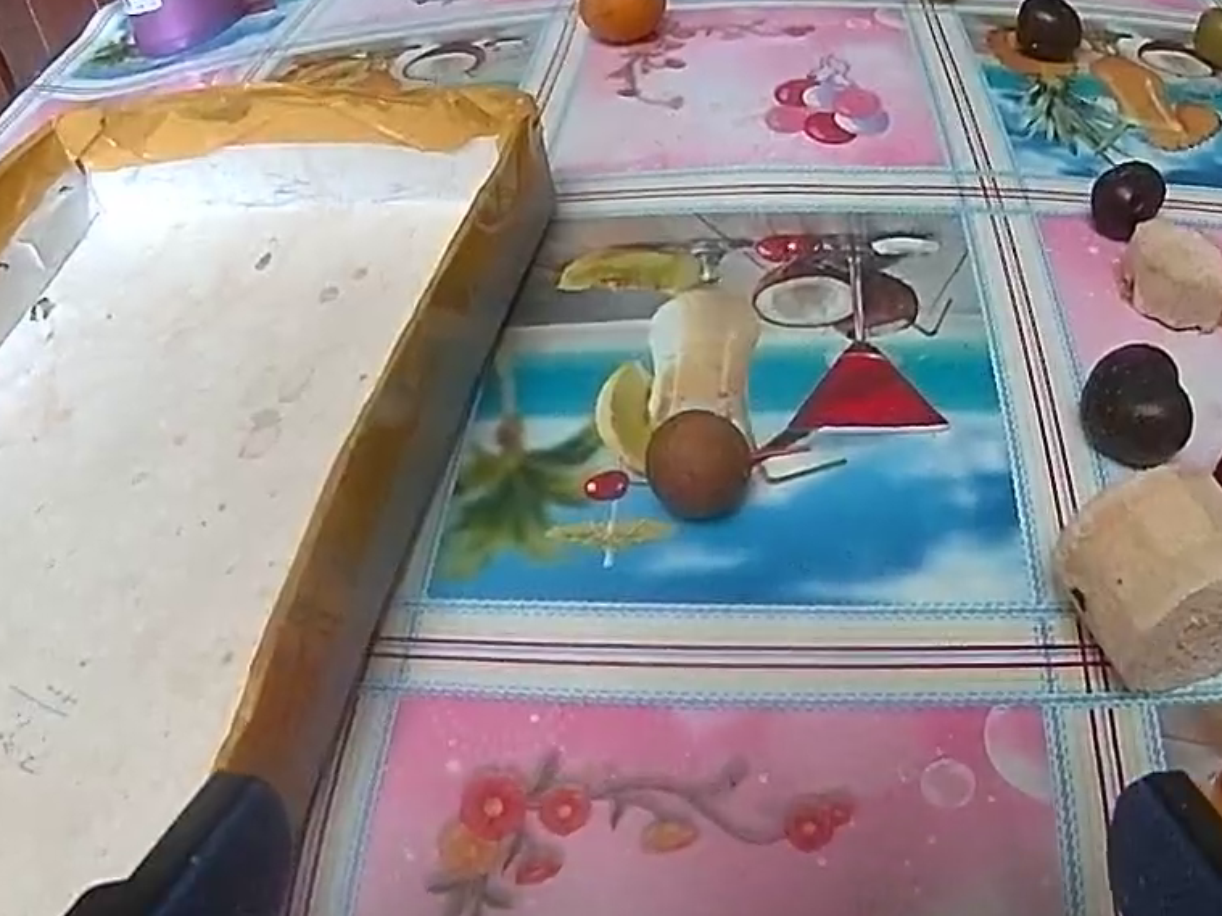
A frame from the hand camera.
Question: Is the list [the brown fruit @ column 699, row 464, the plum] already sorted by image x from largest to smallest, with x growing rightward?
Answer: No

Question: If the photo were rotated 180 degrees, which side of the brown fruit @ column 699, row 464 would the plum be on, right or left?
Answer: Left

